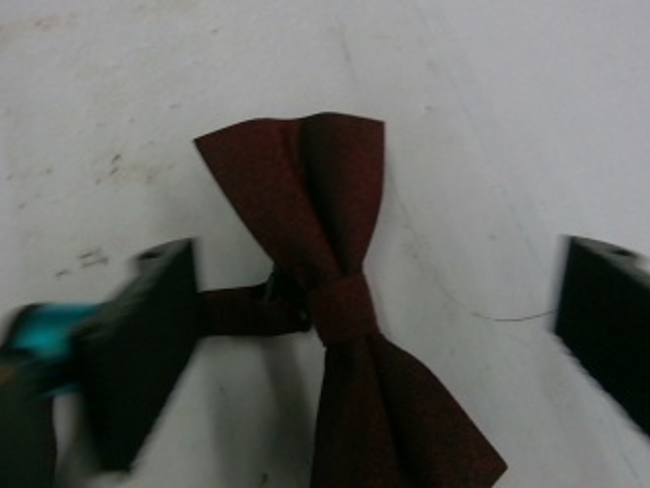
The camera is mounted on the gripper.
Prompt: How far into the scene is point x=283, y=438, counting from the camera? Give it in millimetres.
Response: 124

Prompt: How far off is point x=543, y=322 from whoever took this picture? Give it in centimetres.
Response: 14

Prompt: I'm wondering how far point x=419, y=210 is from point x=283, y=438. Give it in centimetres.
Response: 8

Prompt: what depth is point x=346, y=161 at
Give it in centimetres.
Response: 11

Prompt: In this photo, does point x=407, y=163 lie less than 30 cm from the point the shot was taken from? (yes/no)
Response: yes

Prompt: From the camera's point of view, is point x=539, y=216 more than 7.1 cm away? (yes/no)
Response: yes

